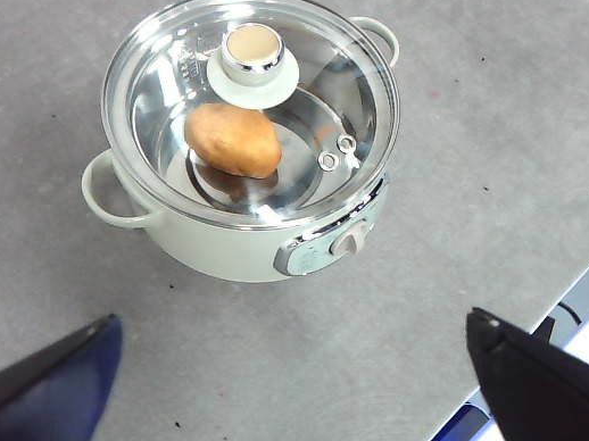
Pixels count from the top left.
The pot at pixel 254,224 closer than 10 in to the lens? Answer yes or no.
no
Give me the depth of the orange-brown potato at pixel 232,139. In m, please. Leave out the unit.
0.445
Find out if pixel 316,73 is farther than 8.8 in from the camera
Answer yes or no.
yes
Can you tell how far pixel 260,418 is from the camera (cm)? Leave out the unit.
44.9
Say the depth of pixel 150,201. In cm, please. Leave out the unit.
39.0
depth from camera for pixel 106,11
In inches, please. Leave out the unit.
25.1
